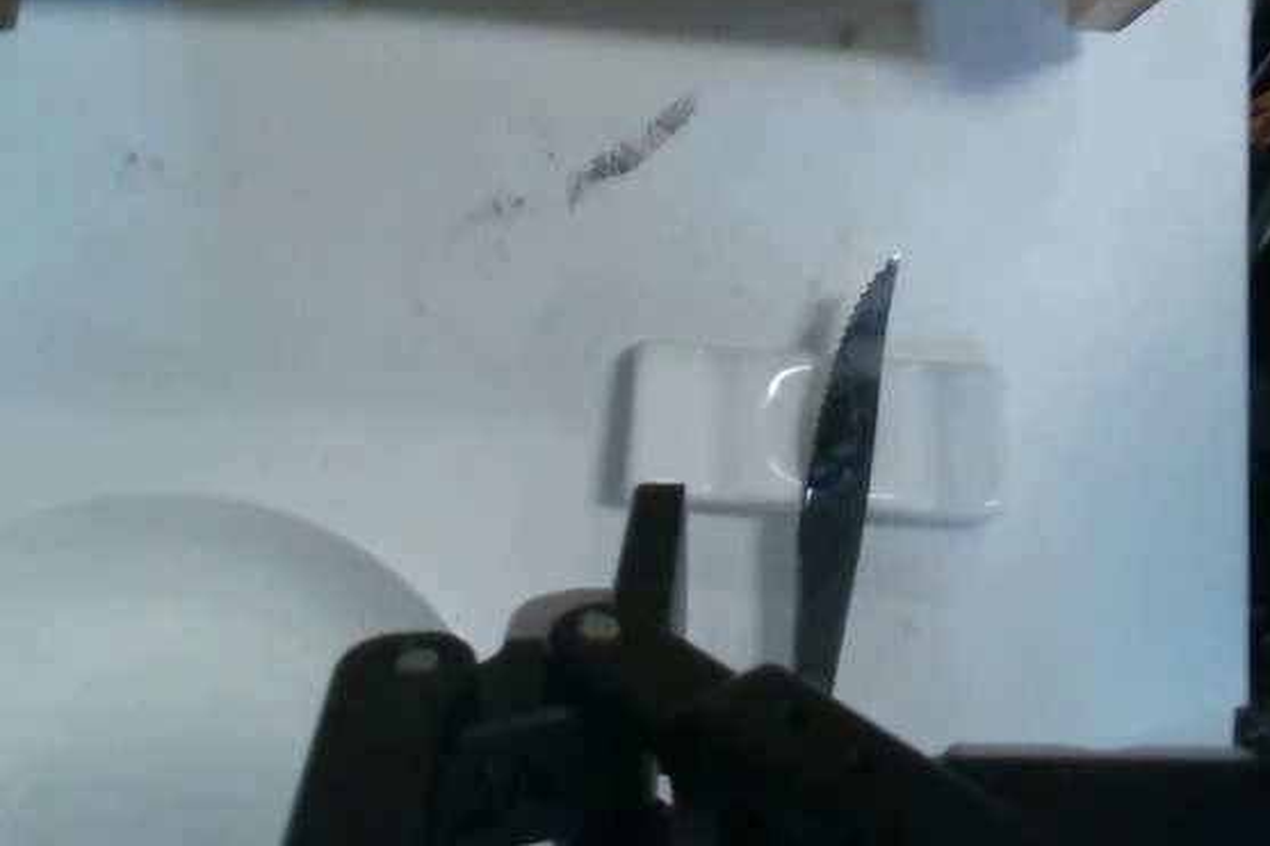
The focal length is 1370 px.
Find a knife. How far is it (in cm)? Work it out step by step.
Location: (837, 480)
Edges: (811, 468), (869, 477)
Span in pixels = sqrt((869 - 811)^2 + (477 - 468)^2) = 59 px
Real span ≈ 1.6 cm
Distance = focal length * real span / span in pixels = 1370 * 1.6 / 59 = 37.2 cm
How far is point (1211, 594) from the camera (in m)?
0.40
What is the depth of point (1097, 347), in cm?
40.8
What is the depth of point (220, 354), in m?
0.37
